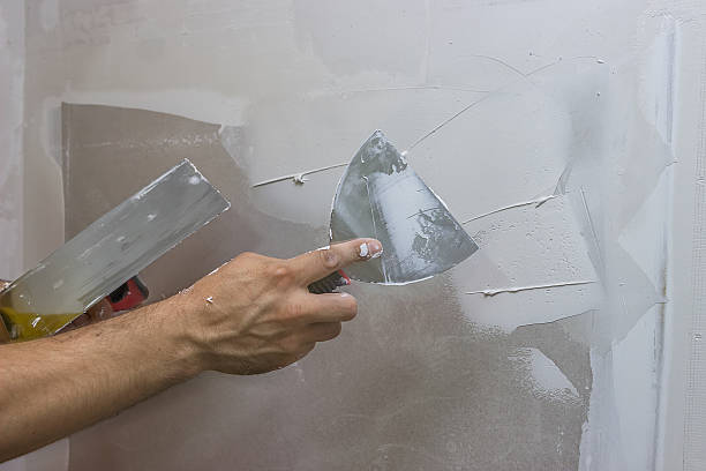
Q: Hey, how wide's the plastering trowel located at column 392, row 221?
a) 23 centimetres b) 14 centimetres c) 8 centimetres d) 39 centimetres
A: b
